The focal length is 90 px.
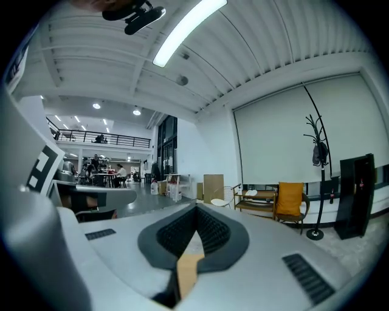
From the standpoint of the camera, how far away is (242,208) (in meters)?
1.41

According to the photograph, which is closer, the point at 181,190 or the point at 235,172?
the point at 235,172

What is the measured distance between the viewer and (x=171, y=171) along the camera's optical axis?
483.5cm

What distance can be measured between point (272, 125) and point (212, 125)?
1473 millimetres

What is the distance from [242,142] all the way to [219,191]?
50.90 inches

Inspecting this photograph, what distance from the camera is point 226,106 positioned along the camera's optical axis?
2129 mm

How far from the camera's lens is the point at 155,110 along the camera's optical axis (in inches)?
85.68

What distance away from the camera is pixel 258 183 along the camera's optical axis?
1660 mm

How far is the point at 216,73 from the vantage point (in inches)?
57.04

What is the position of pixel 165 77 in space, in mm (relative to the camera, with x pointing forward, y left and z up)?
(1474, 626, 1642)

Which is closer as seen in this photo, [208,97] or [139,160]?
[208,97]

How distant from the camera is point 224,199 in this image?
202.2cm

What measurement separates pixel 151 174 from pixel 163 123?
3728 millimetres

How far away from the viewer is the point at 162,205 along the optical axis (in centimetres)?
214.6

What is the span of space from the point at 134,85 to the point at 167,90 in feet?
2.47

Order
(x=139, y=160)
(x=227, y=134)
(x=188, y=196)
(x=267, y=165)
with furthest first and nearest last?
(x=139, y=160) > (x=188, y=196) > (x=227, y=134) > (x=267, y=165)

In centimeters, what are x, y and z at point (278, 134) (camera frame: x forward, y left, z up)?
(139.4, -160.1, 45.6)
